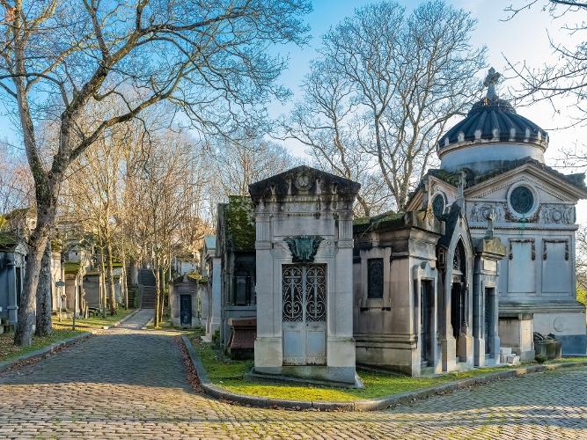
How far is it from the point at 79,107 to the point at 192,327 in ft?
58.2

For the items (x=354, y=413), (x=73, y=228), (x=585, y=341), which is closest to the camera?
(x=354, y=413)

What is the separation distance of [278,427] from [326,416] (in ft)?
4.07

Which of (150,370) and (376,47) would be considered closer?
(150,370)

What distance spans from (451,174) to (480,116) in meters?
3.84

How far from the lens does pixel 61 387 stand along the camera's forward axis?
10806mm

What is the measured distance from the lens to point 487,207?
26.7m

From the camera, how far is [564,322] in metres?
26.6

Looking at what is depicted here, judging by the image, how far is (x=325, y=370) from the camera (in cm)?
1187

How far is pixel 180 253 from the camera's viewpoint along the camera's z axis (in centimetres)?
4715

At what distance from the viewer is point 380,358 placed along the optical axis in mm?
14344

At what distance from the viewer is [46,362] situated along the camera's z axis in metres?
15.3

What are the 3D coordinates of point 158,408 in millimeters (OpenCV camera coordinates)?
(-2044, 2865, 9056)

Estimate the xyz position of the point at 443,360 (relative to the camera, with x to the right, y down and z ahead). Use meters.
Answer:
(3.86, 3.60, 15.40)

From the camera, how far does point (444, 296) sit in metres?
15.5

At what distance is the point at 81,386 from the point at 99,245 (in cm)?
2868

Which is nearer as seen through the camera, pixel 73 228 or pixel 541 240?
pixel 541 240

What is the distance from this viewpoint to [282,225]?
1213 centimetres

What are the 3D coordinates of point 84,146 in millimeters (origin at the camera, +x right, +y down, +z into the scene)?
(-6238, -2188, 17745)

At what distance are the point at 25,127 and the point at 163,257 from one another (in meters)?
15.9

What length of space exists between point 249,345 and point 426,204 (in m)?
5.77

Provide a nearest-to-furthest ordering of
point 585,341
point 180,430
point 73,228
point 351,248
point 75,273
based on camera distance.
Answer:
point 180,430
point 351,248
point 585,341
point 73,228
point 75,273

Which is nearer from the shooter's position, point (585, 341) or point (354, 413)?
point (354, 413)
